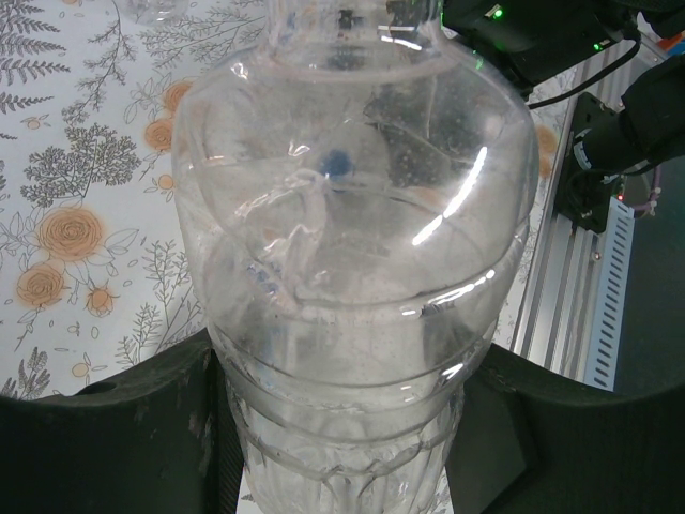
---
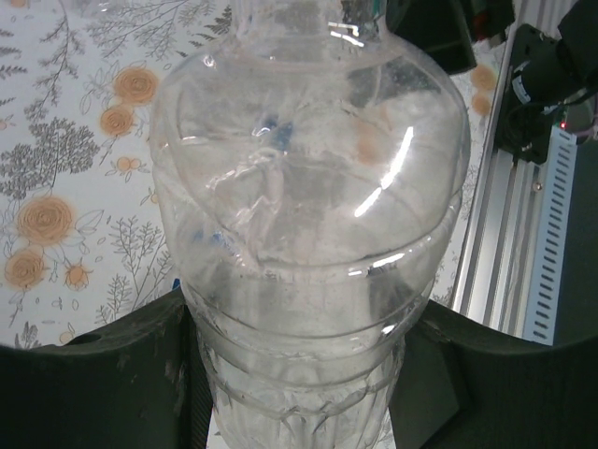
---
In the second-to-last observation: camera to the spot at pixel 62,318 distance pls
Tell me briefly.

Roughly 11 inches.

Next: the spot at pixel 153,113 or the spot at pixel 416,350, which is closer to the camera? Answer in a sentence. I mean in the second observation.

The spot at pixel 416,350 is nearer.

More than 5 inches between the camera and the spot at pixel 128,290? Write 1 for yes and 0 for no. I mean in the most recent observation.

1

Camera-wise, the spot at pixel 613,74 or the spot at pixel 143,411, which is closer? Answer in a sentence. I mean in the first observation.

The spot at pixel 143,411 is closest.

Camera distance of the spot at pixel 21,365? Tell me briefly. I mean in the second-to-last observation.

About 11 inches.

